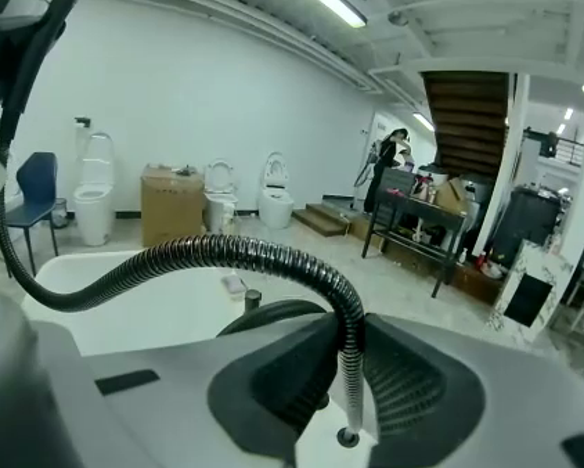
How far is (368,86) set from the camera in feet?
9.605

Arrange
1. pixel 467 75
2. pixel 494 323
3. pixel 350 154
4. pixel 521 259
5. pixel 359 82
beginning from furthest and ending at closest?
pixel 350 154
pixel 359 82
pixel 467 75
pixel 494 323
pixel 521 259

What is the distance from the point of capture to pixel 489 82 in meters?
1.470

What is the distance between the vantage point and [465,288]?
5.570 ft

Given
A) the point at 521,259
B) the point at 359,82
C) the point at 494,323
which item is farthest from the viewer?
the point at 359,82

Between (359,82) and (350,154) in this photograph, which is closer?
(359,82)

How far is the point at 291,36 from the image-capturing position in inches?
77.51

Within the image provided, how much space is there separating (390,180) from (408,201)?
33.62 inches

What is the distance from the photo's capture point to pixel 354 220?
2964 millimetres

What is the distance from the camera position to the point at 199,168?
255.8 centimetres

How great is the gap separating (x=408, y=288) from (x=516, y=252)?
50.25 inches

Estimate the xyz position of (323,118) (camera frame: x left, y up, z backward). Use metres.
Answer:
(-0.441, 1.922, -3.148)

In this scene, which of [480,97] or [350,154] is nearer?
[480,97]

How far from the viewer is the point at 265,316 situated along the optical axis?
24.2 centimetres

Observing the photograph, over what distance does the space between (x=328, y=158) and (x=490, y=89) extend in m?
2.791

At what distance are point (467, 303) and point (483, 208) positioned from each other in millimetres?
1536

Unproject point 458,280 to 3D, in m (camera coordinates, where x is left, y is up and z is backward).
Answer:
(-1.748, -0.555, -1.758)

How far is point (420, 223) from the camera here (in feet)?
6.346

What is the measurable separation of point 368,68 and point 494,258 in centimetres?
351.2

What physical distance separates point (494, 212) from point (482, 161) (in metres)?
1.773

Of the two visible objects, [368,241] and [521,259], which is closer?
[521,259]

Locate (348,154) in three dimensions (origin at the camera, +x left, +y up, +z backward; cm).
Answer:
(-103.1, 154.2, -372.6)

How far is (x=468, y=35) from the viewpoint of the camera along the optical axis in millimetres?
1098
